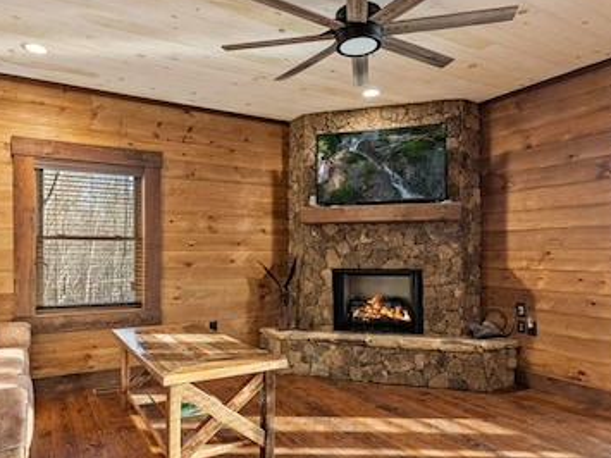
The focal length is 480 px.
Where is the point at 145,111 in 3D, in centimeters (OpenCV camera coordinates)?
(-152, -110, 447)

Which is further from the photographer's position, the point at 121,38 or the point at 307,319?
the point at 307,319

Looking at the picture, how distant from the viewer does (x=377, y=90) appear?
172 inches

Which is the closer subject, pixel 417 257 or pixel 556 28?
pixel 556 28

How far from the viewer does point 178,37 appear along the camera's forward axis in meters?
3.22

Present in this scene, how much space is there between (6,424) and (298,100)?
362 centimetres

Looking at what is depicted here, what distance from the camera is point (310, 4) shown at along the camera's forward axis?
2.85 metres

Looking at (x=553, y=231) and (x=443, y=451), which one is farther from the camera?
(x=553, y=231)

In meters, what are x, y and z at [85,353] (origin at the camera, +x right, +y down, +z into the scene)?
(-1.96, 1.11, 4.02)

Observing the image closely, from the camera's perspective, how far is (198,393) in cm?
241

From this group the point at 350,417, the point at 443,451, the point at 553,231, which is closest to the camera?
the point at 443,451

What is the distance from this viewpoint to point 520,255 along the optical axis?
442 cm

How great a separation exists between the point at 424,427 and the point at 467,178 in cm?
237

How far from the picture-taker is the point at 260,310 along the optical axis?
5083 millimetres

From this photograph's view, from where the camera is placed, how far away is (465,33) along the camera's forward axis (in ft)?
10.9

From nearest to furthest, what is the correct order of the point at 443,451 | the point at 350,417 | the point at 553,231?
the point at 443,451 → the point at 350,417 → the point at 553,231

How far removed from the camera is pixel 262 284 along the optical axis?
5.11m

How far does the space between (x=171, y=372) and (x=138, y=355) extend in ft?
1.45

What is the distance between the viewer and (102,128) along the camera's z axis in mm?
4237

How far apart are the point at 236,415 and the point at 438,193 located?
2.91 meters

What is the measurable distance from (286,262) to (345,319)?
92 cm

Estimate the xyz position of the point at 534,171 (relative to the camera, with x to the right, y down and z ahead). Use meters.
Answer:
(1.94, -0.48, 4.35)

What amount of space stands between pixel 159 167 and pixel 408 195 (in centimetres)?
238
